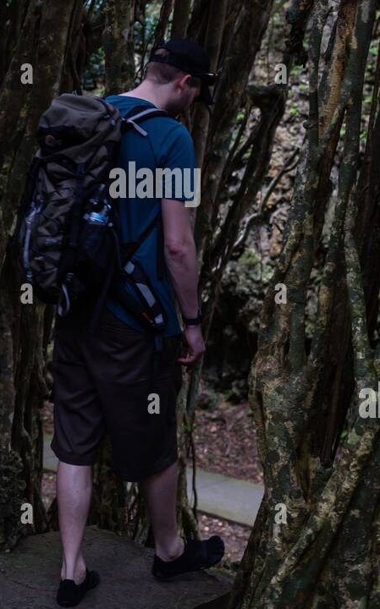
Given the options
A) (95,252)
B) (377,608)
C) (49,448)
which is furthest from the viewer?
(49,448)

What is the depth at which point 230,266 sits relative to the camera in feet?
28.7

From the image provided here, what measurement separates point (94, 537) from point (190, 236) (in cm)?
122

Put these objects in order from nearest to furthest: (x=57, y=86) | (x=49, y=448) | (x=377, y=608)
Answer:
(x=377, y=608) < (x=57, y=86) < (x=49, y=448)

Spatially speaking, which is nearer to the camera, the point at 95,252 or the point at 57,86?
the point at 95,252

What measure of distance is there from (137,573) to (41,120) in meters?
1.42

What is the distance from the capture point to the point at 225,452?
8246mm

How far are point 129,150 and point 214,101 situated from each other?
1.58m

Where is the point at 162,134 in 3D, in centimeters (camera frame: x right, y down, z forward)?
(-8, -47, 291)

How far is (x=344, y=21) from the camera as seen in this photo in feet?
8.57

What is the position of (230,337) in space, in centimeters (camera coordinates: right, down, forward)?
(34, 27, 894)

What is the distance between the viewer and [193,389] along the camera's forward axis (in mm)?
4523

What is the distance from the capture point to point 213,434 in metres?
8.56

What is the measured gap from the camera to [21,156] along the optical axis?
4.06 meters

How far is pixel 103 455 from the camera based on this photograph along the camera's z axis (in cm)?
407

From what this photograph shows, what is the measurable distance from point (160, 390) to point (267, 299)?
0.52 metres

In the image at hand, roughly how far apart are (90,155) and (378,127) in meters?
0.77

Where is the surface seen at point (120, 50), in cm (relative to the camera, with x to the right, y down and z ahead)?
(-24, -89, 367)

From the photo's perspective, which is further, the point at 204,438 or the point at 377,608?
the point at 204,438

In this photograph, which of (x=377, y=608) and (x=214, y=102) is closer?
(x=377, y=608)

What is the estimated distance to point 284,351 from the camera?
8.75ft

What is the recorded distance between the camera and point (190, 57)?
9.79 feet

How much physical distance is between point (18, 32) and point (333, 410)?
99.5 inches
